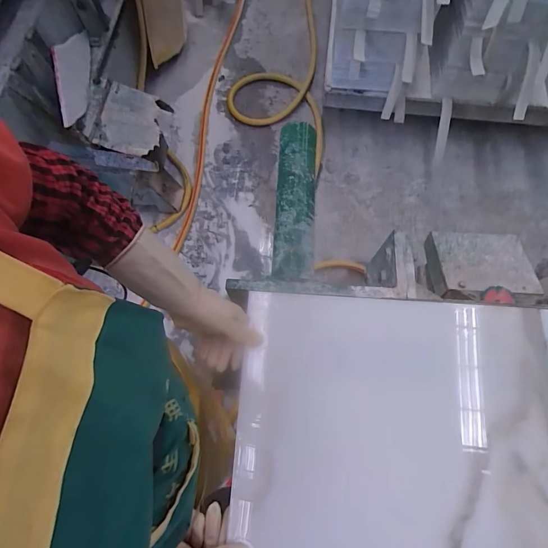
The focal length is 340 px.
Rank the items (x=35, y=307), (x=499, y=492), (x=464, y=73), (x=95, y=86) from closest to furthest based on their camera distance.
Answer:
(x=35, y=307) → (x=499, y=492) → (x=95, y=86) → (x=464, y=73)

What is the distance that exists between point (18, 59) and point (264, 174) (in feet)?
2.876

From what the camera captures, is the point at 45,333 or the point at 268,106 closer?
the point at 45,333

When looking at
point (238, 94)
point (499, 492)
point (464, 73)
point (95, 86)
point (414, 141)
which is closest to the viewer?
point (499, 492)

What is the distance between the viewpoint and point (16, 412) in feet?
0.674

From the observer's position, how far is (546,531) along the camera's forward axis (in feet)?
1.446

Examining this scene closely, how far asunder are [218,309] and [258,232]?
953 mm

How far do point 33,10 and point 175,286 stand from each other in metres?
1.050

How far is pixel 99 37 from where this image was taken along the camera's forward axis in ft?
3.801

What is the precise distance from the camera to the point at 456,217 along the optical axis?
1.457 m

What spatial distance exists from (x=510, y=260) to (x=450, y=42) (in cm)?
79.7

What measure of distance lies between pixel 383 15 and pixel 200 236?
1002 mm

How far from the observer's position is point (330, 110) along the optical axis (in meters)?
1.522

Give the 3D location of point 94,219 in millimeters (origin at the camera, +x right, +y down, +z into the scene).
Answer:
(-202, -61, 385)

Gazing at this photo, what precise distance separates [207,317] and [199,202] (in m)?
1.068

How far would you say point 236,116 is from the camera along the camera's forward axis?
157.1 centimetres

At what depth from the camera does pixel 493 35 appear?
3.541ft

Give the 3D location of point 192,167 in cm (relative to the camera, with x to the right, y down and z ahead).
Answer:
(-37.0, -48.7, 156.2)

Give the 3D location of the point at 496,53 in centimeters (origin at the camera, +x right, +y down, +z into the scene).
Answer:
(74.1, -73.8, 114.5)

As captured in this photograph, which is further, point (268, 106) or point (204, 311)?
point (268, 106)

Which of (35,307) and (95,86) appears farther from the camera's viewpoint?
(95,86)

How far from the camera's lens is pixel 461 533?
44.3 cm

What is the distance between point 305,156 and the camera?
2.523ft
